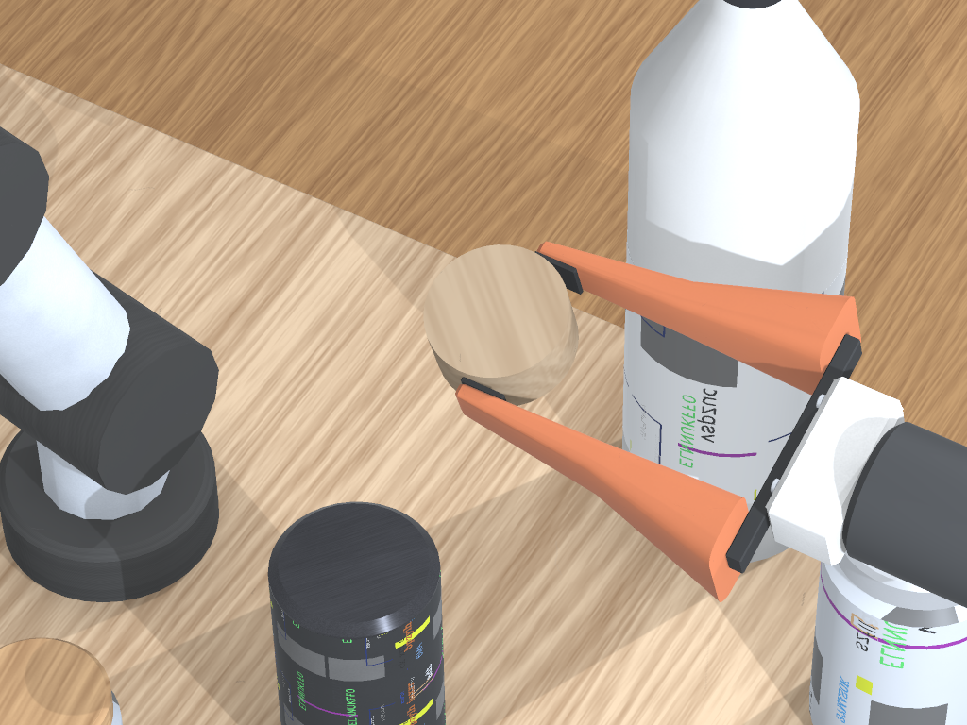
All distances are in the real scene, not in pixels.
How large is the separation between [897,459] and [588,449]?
0.105 metres

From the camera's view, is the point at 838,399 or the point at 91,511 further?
the point at 91,511

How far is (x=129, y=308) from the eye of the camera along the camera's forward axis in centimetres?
157.5

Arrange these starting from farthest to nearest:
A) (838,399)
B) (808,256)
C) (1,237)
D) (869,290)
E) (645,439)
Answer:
(869,290) > (645,439) > (808,256) > (1,237) > (838,399)

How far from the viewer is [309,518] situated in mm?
1507

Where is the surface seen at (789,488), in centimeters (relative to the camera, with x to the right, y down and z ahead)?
(10.2, 4.2, 130.1)

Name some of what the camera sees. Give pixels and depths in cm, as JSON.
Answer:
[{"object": "cylinder", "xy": [501, 322], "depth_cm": 134.4}]

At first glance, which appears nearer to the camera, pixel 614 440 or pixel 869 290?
pixel 614 440

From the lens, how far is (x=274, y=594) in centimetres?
148.8

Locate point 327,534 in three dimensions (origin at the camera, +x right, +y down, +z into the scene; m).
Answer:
(-0.060, 0.066, 1.502)

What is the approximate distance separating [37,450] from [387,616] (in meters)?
0.234

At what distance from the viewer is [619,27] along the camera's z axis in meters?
2.716

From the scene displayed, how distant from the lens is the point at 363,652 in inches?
58.34

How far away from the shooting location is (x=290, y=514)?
1.665m

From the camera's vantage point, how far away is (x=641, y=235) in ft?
5.008

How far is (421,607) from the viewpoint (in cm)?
148.3

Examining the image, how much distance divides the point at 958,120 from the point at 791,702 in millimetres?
1116

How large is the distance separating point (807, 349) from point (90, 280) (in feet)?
1.101
